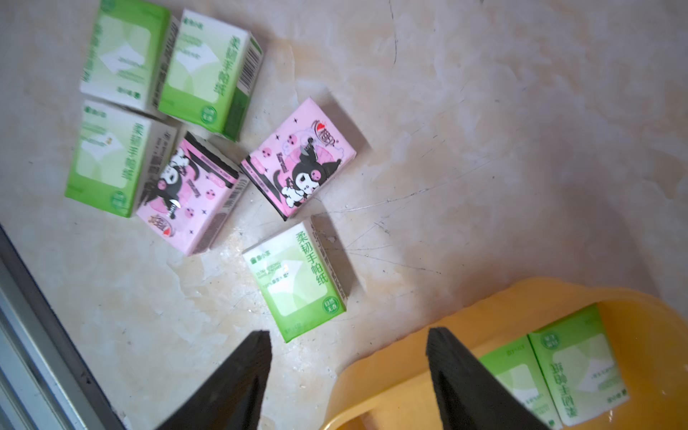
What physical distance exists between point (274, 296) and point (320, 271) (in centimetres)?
3.9

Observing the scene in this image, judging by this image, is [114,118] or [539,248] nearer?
[114,118]

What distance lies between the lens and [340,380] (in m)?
0.193

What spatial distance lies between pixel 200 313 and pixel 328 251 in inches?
4.90

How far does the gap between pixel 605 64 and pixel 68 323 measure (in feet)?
1.679

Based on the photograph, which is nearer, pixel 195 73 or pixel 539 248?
pixel 195 73

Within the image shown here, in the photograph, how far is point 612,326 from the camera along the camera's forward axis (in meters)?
0.169

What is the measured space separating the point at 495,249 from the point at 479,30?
0.566 ft

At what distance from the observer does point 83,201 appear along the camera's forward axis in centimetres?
18.5

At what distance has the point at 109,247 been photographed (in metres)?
0.215

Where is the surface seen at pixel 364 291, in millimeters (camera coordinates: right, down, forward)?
(18, 65, 212)

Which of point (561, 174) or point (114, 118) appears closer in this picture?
point (114, 118)

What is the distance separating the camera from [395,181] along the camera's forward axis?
0.208 meters

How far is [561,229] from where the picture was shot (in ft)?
0.672

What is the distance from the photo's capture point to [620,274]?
0.204m

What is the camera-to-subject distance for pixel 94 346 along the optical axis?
0.217 metres

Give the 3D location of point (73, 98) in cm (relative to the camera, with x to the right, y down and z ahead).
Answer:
(-24.0, -9.3, 21.2)
